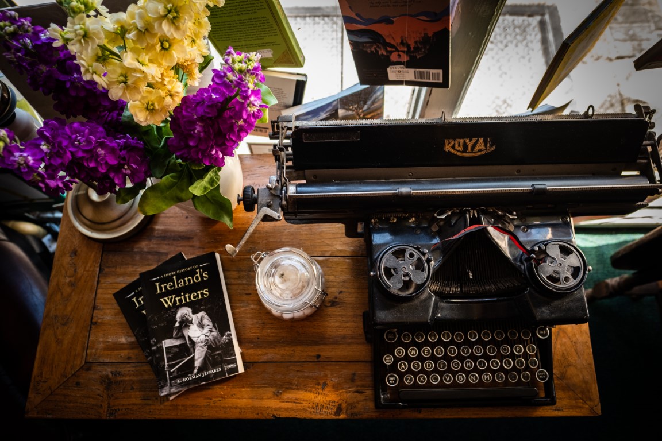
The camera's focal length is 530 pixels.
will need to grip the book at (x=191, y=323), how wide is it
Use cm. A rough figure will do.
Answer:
about 13 centimeters
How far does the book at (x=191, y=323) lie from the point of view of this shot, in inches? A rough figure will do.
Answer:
about 32 inches
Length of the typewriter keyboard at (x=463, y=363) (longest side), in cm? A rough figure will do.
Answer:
about 25 centimeters
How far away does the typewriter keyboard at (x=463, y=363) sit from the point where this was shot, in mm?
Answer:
about 746 millimeters
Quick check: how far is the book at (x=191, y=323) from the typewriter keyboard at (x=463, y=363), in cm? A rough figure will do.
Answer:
about 41 centimeters
